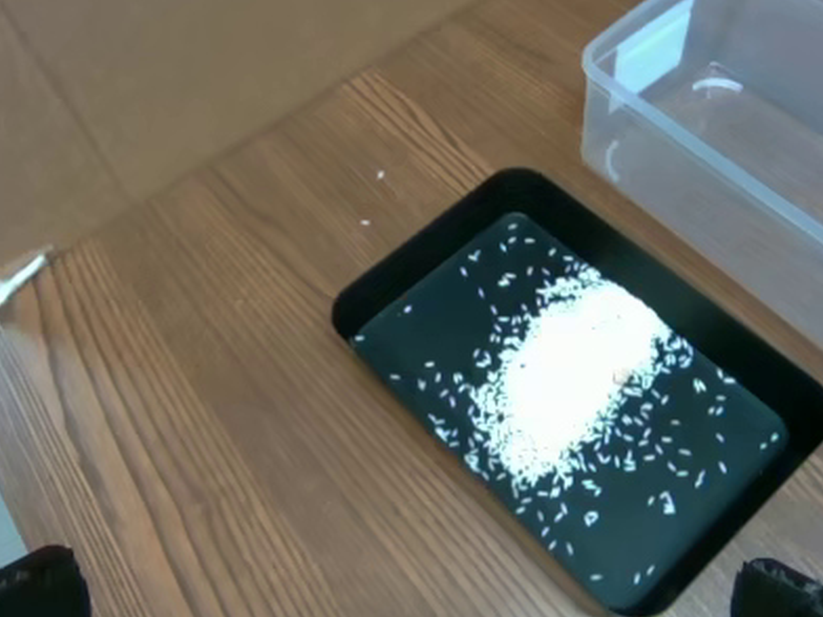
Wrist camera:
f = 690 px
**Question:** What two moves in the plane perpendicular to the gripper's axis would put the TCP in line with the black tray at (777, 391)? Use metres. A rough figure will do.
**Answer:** 0.23 metres right, 0.14 metres down.

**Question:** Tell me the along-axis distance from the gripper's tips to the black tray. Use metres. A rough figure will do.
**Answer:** Roughly 0.29 metres.

